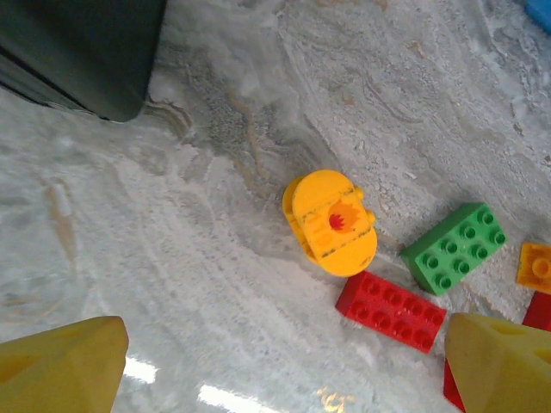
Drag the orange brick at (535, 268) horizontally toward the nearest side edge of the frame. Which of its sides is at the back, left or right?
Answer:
left
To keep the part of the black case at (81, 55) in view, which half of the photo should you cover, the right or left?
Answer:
right
